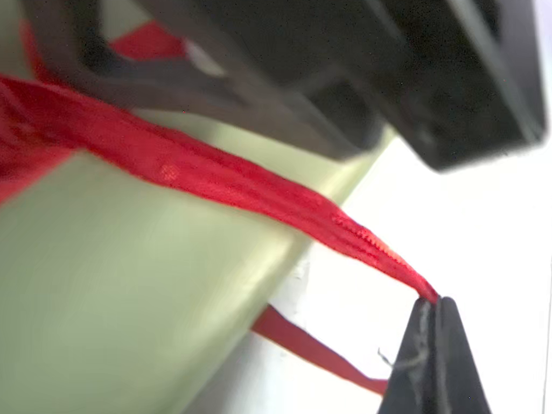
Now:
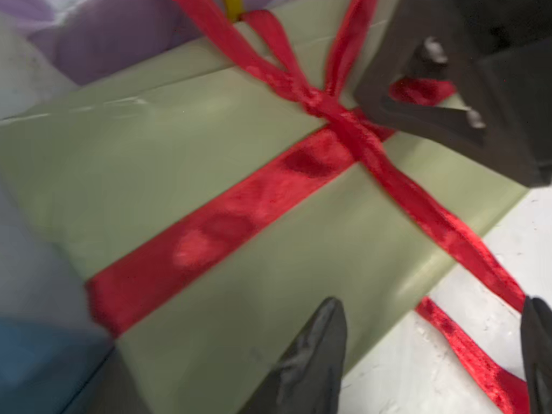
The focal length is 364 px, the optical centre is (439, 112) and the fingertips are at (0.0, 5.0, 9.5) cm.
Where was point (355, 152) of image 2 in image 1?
[65, 133]
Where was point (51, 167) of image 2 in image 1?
out of view
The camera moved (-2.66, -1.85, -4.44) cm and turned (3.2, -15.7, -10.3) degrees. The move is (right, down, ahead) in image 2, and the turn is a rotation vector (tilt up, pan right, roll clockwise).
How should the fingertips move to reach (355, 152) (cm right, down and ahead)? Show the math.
Same point in image 1: (65, 133)
Lens distortion: small
Without the rotation = (65, 133) rotated by (-3.2, 15.7, 10.3) degrees = (228, 101)
Parallax in x = 228 - 355 = -127 px
Pixels from centre = 228 - 439 = -211 px
Depth = (focal length · move right - pixels from centre · move ahead) / parallax = (364 · (-2.66) - (-211) · (-4.44)) / (-127) = (-968.24 - 936.84) / (-127) = -1905.08 / (-127) = 15.0 cm
Right of the camera ≈ -3.5 cm
Down from the camera ≈ 1.5 cm
Offset = (right, down, depth) - fingertips = (-3.5, 1.5, 15.0) - (0.0, 5.0, 9.5) = (-3.5, -3.5, 5.5) cm
Would the fingertips close on that exact spot? no
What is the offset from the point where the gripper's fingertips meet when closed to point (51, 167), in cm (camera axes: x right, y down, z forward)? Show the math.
Same point in image 1: out of view, so can't triangulate
Depth ≈ 11.4 cm
Right of the camera = (x - centre x) · depth / focal length = (51 - 439) · 11.4 / 364 = -12.2 cm
Down from the camera = (y - centre y) · depth / focal length = (167 - 112) · 11.4 / 364 = 1.7 cm
Offset = (right, down, depth) - fingertips = (-12.2, 1.7, 11.4) - (0.0, 5.0, 9.5) = (-12.2, -3.3, 1.9) cm
Would the fingertips close on that exact spot? no
